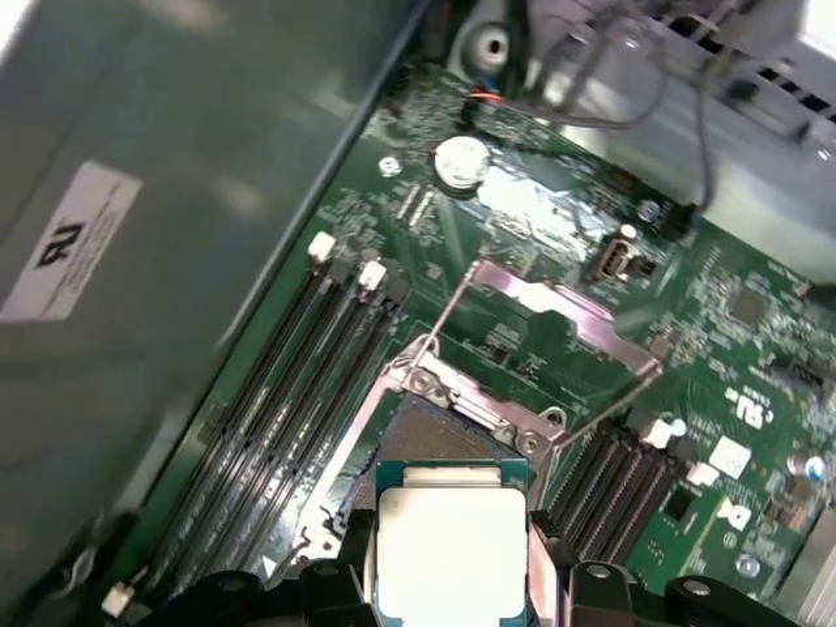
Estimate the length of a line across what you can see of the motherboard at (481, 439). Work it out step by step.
Actual size ≈ 22.5 cm
Edges: (256, 310), (765, 601)
Size in the image = √((765 - 256)² + (601 - 310)²) = 586 px
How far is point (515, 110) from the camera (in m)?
0.199
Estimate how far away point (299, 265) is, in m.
0.197
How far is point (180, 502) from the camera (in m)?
0.195
